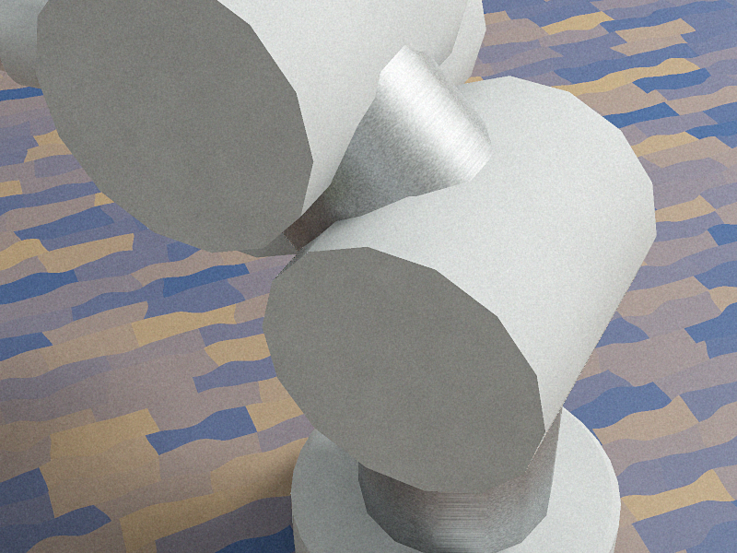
the camera and the spot at pixel (20, 301) less than 35 cm apart?
[A] Yes [B] No
Answer:
B
the camera and the spot at pixel (301, 442) less than 100 cm apart?
[A] Yes [B] No
Answer:
A
the camera and the spot at pixel (164, 44) less than 30 cm apart?
[A] No [B] Yes
Answer:
A
